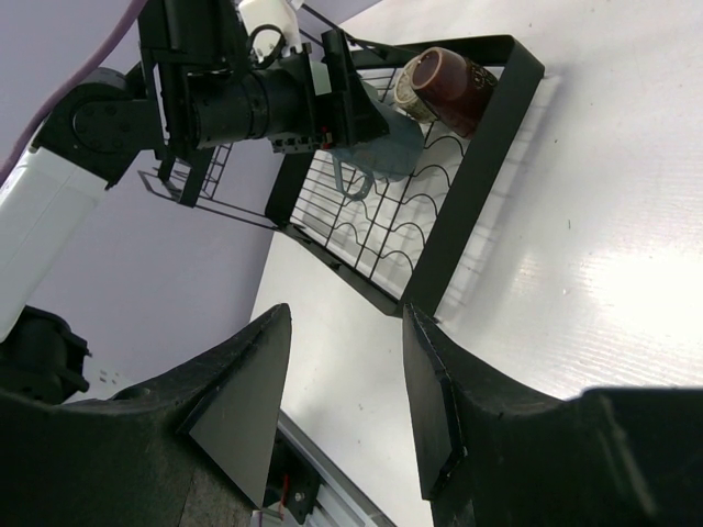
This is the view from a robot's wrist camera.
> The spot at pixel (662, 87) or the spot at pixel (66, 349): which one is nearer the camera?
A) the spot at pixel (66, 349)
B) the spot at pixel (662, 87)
B
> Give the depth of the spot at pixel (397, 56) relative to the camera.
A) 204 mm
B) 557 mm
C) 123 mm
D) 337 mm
B
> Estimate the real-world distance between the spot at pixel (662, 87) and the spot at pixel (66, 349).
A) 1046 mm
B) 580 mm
B
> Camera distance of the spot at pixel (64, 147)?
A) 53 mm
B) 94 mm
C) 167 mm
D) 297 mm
D
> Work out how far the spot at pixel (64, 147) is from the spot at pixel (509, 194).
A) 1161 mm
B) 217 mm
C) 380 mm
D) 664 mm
C
